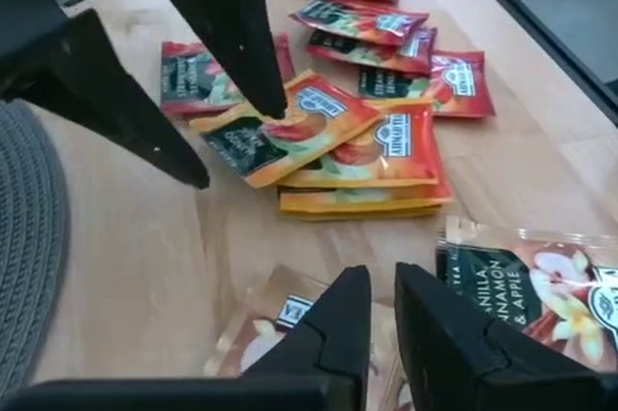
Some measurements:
Distance from the jaw tips to the red sachet at 377,24 along the approach axis in centimeters? 20.4
Is the gripper's aim off the red sachet at 377,24 by no more than 3 centimeters? Answer yes or no. No.
